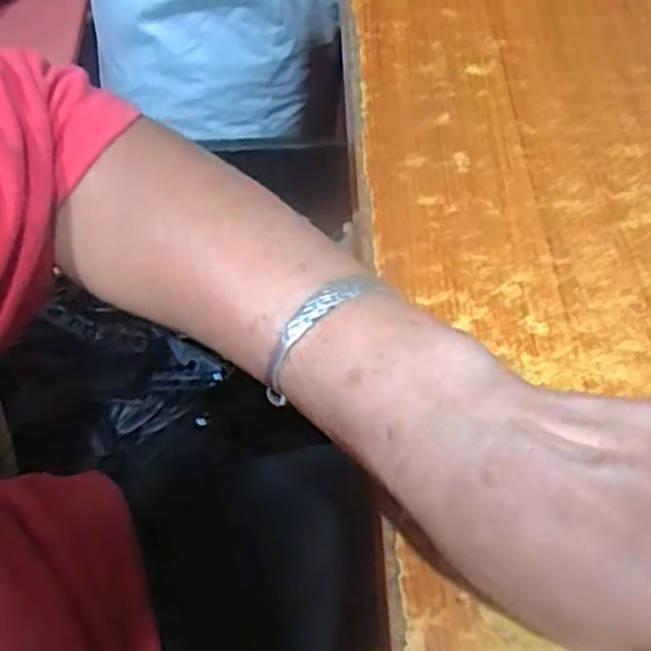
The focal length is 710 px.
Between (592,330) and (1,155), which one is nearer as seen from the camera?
(1,155)

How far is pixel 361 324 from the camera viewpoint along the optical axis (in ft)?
0.780

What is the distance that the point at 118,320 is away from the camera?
731 millimetres

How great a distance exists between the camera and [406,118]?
0.386m

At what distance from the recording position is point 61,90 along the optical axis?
0.896 ft

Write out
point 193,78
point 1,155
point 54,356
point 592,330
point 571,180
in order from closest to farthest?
1. point 1,155
2. point 592,330
3. point 571,180
4. point 54,356
5. point 193,78

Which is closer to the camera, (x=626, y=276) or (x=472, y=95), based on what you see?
(x=626, y=276)

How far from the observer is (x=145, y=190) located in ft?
0.866

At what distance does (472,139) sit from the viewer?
0.383 m

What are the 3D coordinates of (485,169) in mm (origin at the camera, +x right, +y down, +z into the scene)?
(84, -83, 372)

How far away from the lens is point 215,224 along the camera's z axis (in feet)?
0.836

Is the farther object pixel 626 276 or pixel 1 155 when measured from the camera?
pixel 626 276

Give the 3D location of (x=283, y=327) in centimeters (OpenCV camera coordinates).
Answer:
(-1.5, 0.1, 24.3)

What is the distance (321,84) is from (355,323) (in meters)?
0.717

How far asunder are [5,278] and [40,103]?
0.068 metres

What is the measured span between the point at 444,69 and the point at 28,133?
25.6cm

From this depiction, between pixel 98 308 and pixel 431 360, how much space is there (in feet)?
1.884

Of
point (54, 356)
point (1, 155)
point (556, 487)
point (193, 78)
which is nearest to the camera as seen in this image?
point (556, 487)

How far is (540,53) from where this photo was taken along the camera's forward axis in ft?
1.404

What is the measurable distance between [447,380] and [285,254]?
0.072 m

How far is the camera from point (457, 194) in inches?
14.19

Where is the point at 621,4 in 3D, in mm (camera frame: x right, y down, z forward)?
(192, -209, 458)

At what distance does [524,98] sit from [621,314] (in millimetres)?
145
